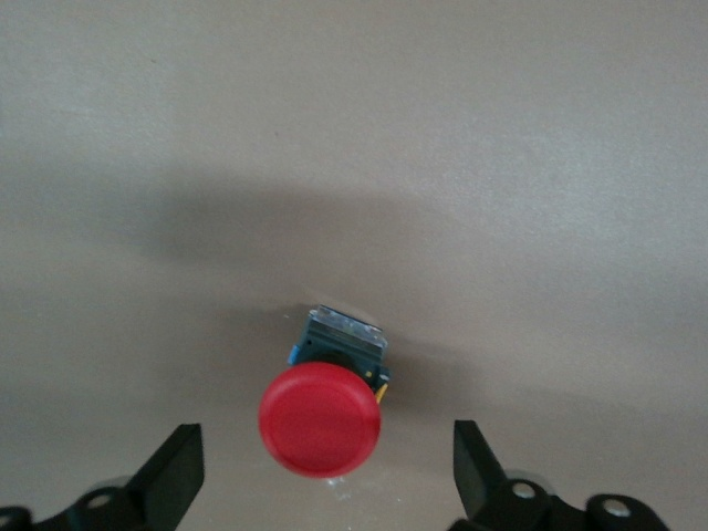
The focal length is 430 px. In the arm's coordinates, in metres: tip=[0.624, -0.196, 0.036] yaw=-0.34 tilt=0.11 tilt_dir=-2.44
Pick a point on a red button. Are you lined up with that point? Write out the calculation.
Red button: pixel (318, 415)
Where the gripper would land: (330, 432)
Offset right in the image ≈ -0.001 m
Offset up in the image ≈ 0.017 m
Image right, in the arm's axes = (cos(yaw), sin(yaw)) = (cos(-0.34), sin(-0.34)) = (0.943, -0.333)
Image up, in the arm's axes = (-sin(yaw), cos(yaw)) = (0.333, 0.943)
Move = offset right × image right + offset up × image up = -0.001 × (0.943, -0.333) + 0.017 × (0.333, 0.943) = (0.005, 0.016) m
Goal = tip + move = (0.624, -0.196) + (0.005, 0.016) = (0.629, -0.180) m
Length of the move = √(0.005² + 0.016²) = 0.017 m
Lined up (within 0.02 m)? 0.017 < 0.02, so yes
